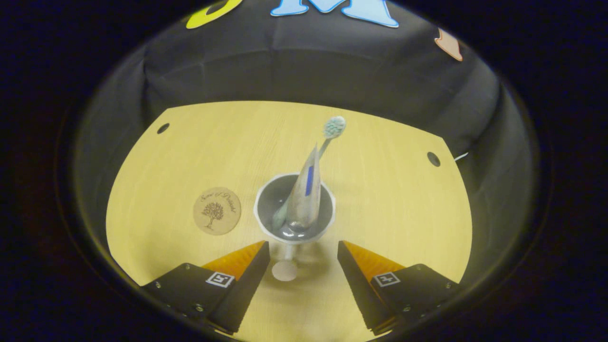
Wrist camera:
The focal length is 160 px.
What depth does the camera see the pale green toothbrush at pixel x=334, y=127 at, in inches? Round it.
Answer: About 4 in from the camera.
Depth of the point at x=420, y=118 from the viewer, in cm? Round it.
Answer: Depth: 37 cm.
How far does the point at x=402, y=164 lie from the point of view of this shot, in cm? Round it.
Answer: It's roughly 28 cm from the lens.
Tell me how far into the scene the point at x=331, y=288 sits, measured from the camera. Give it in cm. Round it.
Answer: Around 15 cm.
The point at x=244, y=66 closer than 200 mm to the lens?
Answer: nope
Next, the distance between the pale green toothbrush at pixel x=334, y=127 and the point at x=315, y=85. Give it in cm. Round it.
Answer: ~37 cm
